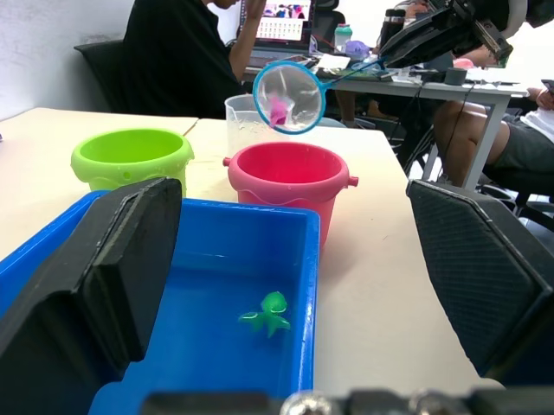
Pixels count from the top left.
Operator: Give me the range from the camera to pixel (321, 164).
Robot: Its depth is about 0.344 metres.
Operator: At what distance from the camera does the green fish at (269, 312) appear?
Robot: 0.235 metres, roughly.
Operator: How far back from the lens is the seated person at (186, 60)?
Robot: 0.902 metres or so.
Operator: Tell me if pixel (141, 201) is farther away than pixel (253, 32). (yes/no)
Robot: no
Operator: What's the straight distance from pixel (127, 58) over to the seated person at (186, 60)?
Robot: Just about 0.167 metres.
Operator: is pixel (299, 371) further away than 0.2 metres from cam
(yes/no)
Robot: no
Operator: Find the distance between pixel (144, 23) and the green fish at (269, 312).
Robot: Close to 0.917 metres.
Operator: Order pixel (144, 23) and pixel (512, 170) by distance to the camera: which is closest?
Robot: Pixel (144, 23).
